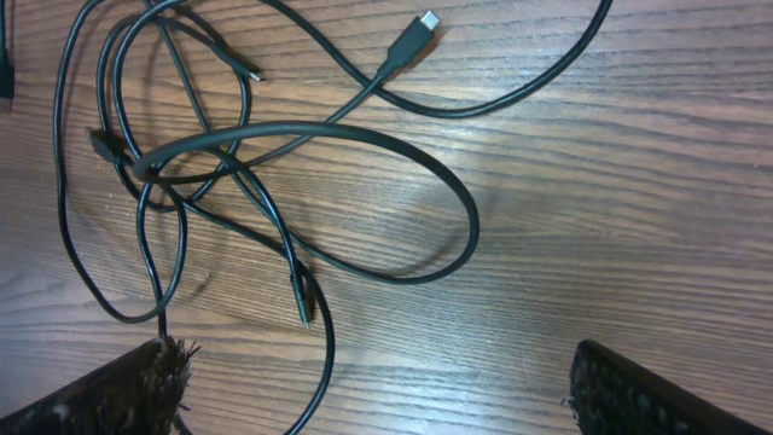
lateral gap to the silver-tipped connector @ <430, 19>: Right 0.023 m
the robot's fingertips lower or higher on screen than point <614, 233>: Lower
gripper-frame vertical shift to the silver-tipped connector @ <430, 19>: Up 0.079 m
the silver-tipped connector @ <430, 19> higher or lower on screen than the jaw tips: Higher
